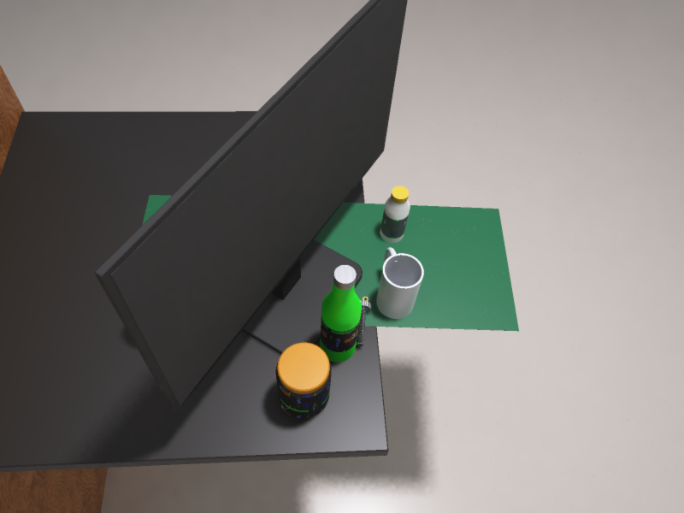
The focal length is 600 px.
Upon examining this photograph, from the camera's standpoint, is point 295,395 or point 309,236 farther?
point 309,236

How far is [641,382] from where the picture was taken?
2.010m

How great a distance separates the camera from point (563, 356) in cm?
204.8

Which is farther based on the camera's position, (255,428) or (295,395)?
(255,428)

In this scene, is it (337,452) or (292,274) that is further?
(292,274)

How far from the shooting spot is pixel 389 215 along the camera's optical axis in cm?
106.2

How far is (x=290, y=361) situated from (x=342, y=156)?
321 mm

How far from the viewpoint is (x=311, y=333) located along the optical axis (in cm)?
100.4

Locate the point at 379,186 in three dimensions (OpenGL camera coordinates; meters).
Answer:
(0.151, 0.283, -2.422)

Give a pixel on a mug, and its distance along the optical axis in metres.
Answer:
(402,275), 1.037 metres

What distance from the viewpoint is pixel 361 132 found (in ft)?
3.110

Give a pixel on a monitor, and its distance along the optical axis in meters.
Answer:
(260, 215), 0.754 meters

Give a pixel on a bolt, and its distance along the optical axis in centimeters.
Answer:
(365,310), 102.5 centimeters

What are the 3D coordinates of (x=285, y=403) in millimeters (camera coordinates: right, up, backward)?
(-86, -224, -904)

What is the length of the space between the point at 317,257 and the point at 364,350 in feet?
0.644

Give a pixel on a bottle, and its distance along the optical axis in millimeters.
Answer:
(395,215), 1056 millimeters

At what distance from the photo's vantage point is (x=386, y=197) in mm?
2395

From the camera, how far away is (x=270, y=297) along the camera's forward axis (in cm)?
103.7

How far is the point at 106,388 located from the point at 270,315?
11.15 inches

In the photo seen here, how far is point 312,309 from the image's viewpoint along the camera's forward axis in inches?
40.53

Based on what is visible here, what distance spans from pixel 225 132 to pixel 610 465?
1.535 metres
